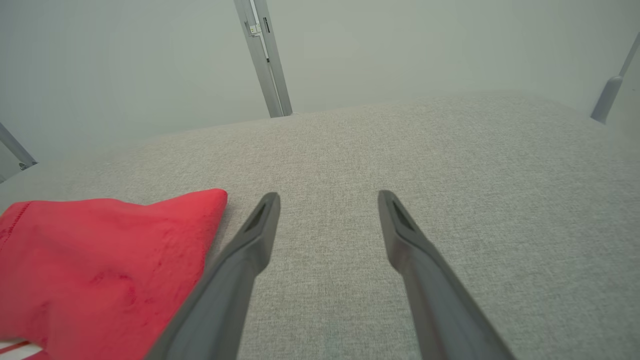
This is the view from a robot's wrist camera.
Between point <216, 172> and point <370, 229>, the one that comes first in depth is point <370, 229>.
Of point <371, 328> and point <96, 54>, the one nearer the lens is point <371, 328>.
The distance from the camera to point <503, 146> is 26 cm.
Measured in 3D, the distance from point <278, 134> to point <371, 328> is 28 cm.
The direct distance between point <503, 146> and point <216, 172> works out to 33 cm.
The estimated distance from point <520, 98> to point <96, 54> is 102 cm.
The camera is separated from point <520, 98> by 37 cm.
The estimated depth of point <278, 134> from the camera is 37 cm.
